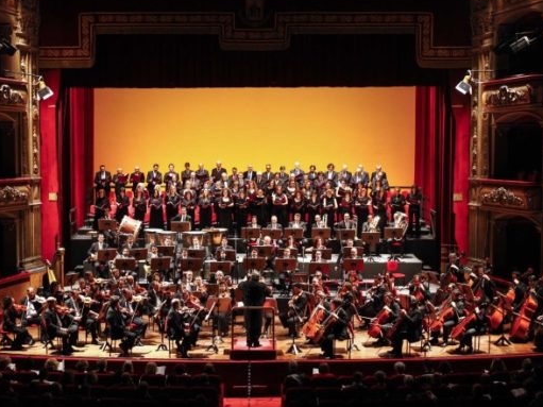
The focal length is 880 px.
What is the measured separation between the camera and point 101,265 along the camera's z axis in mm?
18246

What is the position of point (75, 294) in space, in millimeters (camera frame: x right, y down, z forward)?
(-3553, 1661, 15911)

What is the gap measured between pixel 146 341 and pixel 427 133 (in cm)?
1088

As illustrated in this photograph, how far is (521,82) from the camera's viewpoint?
18.6 meters

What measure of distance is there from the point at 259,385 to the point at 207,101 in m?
12.3

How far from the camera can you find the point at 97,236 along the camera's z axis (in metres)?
21.0

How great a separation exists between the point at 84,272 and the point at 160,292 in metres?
3.72

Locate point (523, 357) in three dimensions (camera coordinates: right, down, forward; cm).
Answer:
(396, 243, 1394)

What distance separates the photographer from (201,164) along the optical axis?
23103mm

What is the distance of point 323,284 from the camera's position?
1650 centimetres

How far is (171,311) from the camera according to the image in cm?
1515

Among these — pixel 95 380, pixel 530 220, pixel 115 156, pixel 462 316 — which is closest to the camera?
pixel 95 380

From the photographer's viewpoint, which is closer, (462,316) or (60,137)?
(462,316)

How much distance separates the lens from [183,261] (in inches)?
677

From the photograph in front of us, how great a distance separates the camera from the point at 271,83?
21.2 m

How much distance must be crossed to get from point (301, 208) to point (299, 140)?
4.49 meters

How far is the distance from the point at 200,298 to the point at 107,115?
9.92 metres

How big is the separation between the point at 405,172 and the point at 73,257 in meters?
9.50

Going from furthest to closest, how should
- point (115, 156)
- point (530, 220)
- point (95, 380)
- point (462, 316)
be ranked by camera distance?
point (115, 156) → point (530, 220) → point (462, 316) → point (95, 380)

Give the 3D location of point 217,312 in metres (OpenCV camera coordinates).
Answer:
(-1.00, 2.02, 16.26)

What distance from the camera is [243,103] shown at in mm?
24745

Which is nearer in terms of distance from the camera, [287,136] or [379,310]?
[379,310]

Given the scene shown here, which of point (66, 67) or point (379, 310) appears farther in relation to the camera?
point (66, 67)
